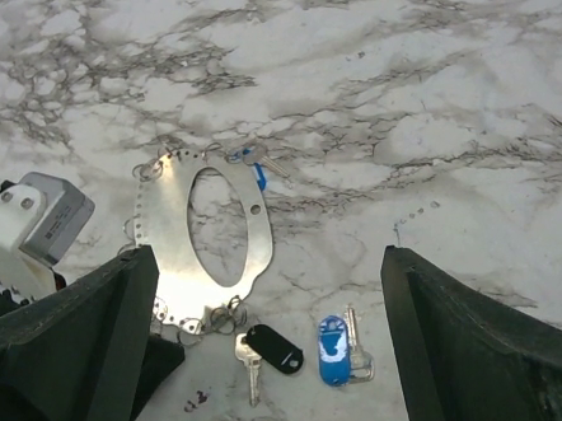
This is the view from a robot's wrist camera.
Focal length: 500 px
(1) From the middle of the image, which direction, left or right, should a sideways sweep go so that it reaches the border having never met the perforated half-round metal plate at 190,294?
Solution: right
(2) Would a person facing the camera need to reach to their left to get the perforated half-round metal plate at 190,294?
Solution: no
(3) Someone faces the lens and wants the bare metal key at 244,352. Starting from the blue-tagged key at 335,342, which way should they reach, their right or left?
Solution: right
